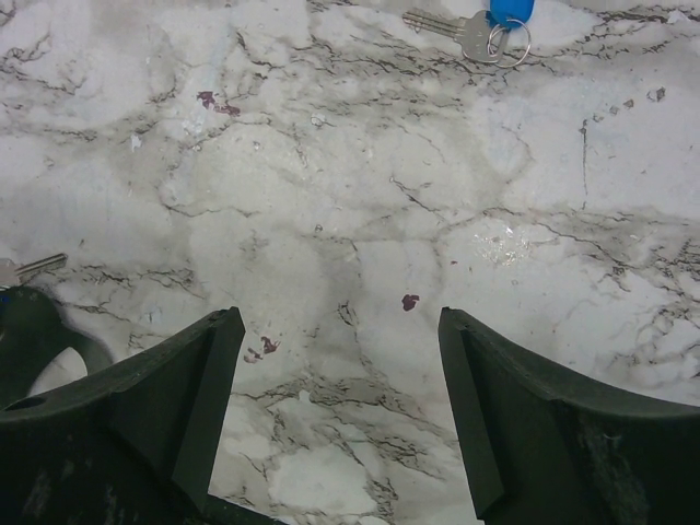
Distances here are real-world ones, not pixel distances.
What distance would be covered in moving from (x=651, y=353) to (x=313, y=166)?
0.195 metres

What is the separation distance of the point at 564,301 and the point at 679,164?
8.6 cm

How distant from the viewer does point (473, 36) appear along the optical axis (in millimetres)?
212

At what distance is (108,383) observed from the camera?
3.37 inches

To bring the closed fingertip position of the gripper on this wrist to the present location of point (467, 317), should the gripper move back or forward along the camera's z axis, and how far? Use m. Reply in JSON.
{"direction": "back", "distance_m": 0.018}

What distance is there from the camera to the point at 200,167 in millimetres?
229

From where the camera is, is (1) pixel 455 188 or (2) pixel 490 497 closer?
(2) pixel 490 497

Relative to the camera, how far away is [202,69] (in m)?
0.226

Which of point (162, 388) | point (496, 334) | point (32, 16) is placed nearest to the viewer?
point (162, 388)

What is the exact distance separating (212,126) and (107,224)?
8.1cm

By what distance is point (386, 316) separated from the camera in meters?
0.224

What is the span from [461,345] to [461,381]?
0.036 feet

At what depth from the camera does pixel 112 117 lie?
9.15 inches

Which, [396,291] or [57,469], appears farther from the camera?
[396,291]

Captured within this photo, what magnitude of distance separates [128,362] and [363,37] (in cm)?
19.2

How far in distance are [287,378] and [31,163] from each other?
7.41 inches

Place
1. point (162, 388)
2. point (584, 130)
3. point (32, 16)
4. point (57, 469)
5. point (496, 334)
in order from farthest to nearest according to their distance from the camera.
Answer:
point (32, 16) > point (584, 130) > point (496, 334) > point (162, 388) > point (57, 469)

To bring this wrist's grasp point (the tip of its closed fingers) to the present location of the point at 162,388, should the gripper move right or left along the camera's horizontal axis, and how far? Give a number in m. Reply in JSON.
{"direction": "left", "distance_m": 0.035}

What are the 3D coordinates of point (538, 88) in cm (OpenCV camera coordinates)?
(9.2, -8.8, 21.0)

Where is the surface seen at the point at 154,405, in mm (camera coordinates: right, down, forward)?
(-41, 29, 89)

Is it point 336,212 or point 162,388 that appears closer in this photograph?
point 162,388

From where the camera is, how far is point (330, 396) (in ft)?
0.753

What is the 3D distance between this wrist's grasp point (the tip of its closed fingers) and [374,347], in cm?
8.2

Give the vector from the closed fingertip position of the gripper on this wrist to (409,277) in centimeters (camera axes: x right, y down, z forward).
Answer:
(3.5, -1.4, 7.3)

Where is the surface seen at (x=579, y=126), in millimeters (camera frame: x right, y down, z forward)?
(111, -69, 210)

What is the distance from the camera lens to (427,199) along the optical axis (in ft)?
0.718

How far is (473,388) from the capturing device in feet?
0.364
